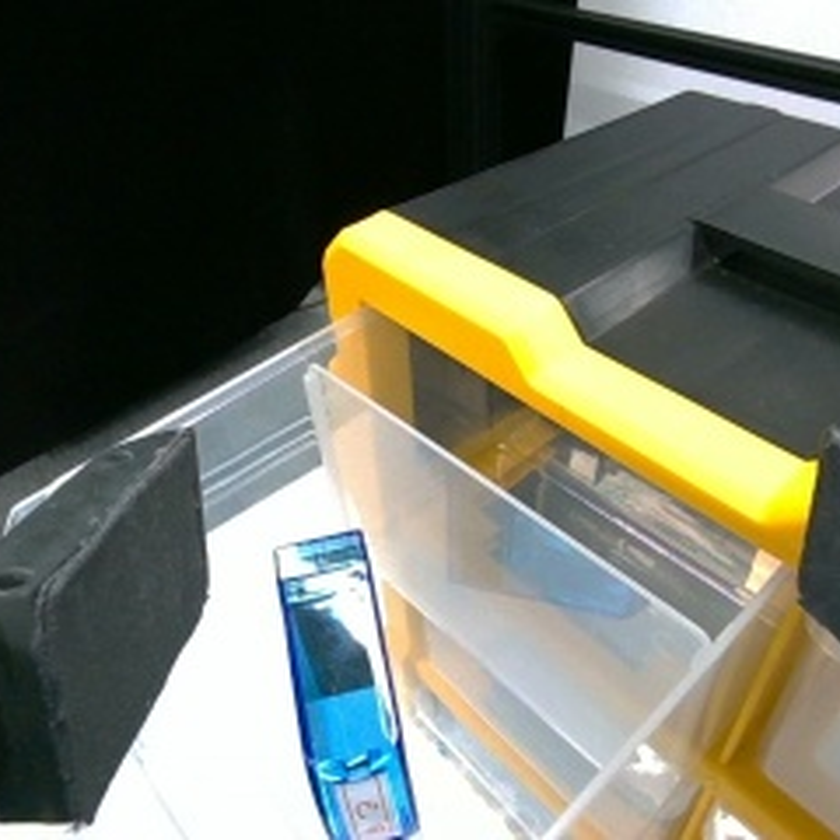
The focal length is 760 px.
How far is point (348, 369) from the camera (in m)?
0.20
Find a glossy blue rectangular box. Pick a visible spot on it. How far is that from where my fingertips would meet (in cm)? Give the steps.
Where the fingertips would meet: pixel (495, 477), depth: about 11.2 cm
Glossy blue rectangular box: pixel (341, 712), depth: about 15.2 cm
Ahead = object depth - fingertip depth = 15.2 - 11.2 = 4.0 cm
Right of the fingertips: about -2.8 cm
Down from the fingertips: about 5.0 cm
Total distance = sqrt(ahead^2 + right^2 + down^2) = sqrt(4.0^2 + (-2.8)^2 + 5.0^2) = 7.0 cm
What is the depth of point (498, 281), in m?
0.17
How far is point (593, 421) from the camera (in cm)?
14.9
